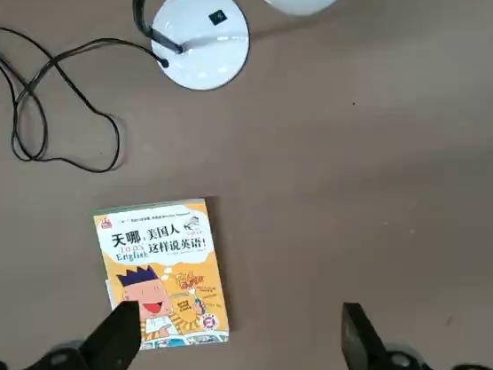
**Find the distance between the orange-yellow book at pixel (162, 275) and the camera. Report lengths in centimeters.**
Roughly 54.2 centimeters.

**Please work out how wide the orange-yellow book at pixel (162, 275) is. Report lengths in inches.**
Roughly 7.2 inches.

